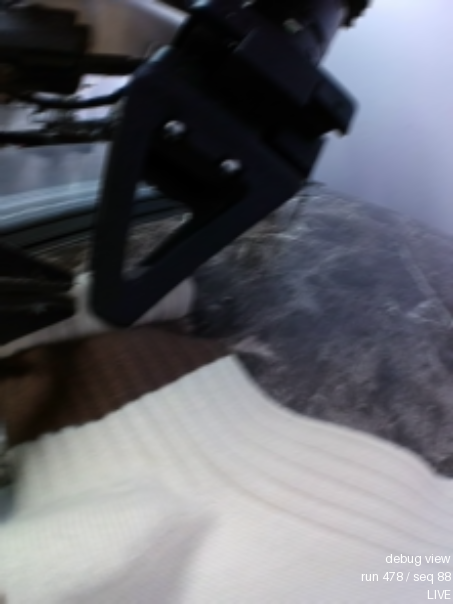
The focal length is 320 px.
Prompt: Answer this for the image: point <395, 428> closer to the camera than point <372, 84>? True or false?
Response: true

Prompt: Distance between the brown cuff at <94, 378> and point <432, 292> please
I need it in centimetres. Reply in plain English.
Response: Somewhere around 24.4 centimetres.

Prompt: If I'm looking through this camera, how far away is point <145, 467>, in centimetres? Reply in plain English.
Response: That's 6.7 centimetres.

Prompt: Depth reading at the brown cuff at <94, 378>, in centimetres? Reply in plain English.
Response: Roughly 8.3 centimetres from the viewpoint.

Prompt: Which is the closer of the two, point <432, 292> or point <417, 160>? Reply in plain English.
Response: It's point <432, 292>.

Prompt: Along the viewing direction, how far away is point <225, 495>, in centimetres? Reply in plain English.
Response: It's about 6.5 centimetres away.

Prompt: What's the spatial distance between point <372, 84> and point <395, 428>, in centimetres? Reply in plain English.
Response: Just about 71.6 centimetres.

